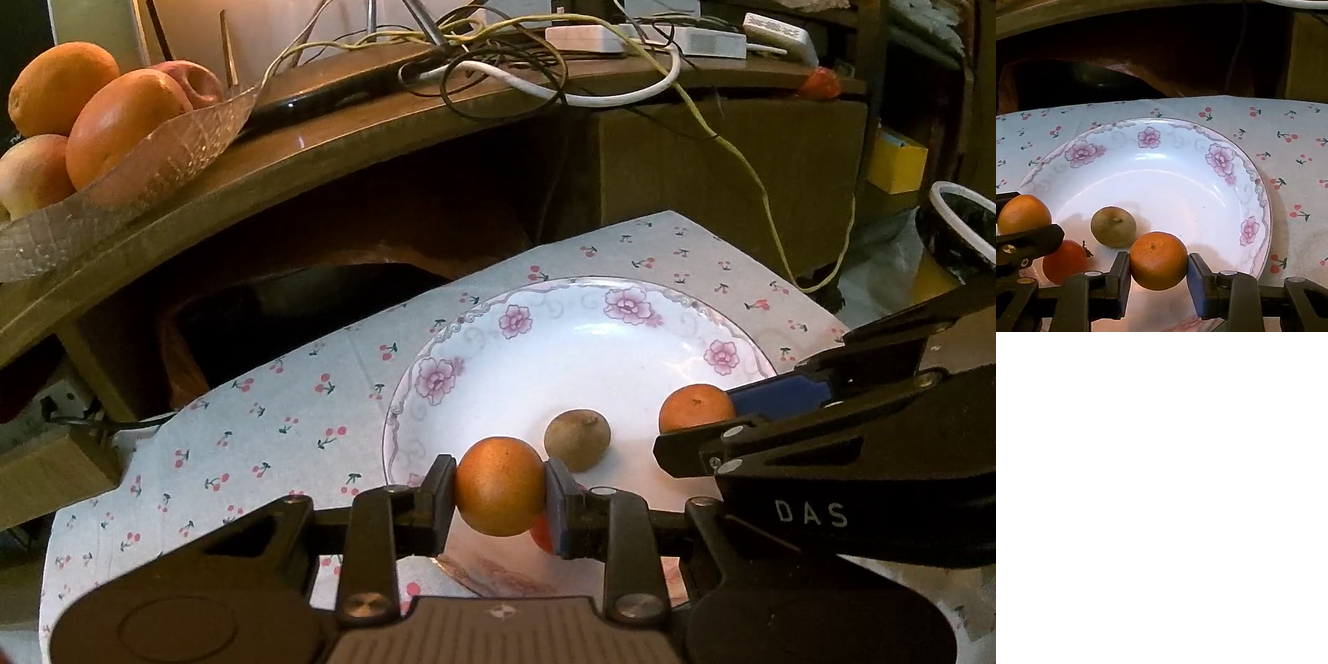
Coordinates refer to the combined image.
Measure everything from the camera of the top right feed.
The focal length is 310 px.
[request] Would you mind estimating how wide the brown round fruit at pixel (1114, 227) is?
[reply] 0.030 metres
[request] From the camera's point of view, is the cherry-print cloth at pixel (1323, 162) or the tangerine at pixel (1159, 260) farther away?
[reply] the cherry-print cloth
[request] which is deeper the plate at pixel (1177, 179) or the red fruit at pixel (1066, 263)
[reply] the plate
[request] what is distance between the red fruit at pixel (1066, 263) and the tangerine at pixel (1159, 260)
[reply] 0.069 metres
